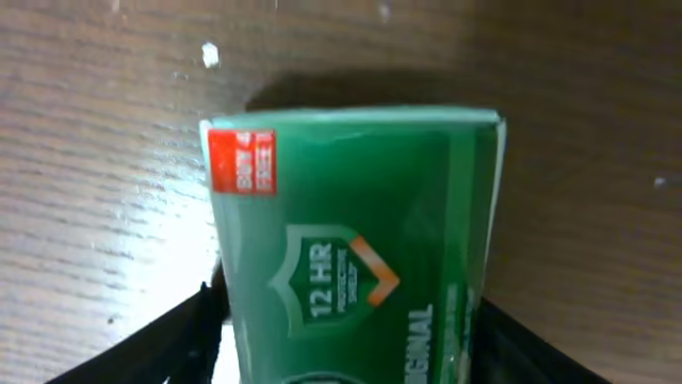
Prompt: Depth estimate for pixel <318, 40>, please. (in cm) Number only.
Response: 8.1

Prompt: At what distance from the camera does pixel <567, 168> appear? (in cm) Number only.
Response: 8.8

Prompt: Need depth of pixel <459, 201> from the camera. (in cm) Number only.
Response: 6.2

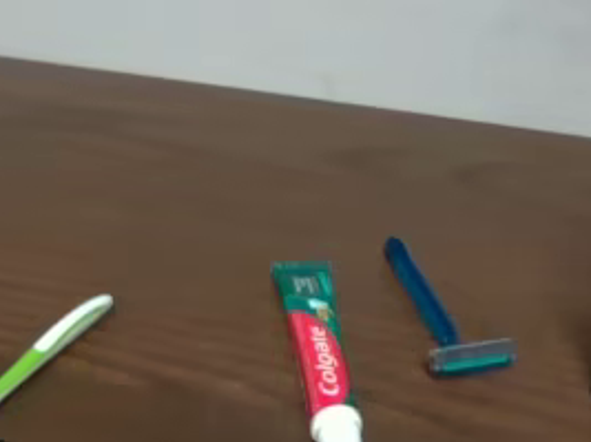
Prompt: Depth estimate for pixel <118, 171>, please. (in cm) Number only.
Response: 49.6

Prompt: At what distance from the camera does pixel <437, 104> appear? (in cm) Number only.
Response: 60.9

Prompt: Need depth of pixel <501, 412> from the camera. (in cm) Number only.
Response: 32.9

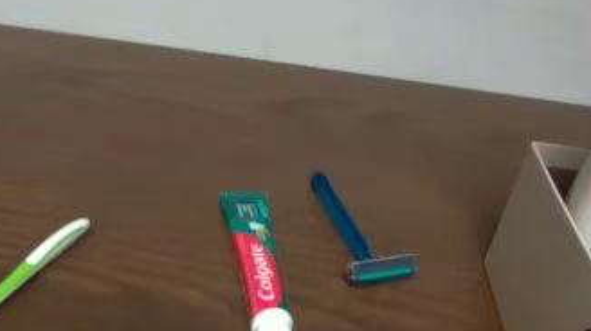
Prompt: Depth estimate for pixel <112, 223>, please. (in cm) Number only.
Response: 37.2

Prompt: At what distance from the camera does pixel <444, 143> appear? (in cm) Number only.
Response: 51.5

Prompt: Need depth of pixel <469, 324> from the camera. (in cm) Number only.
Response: 33.7

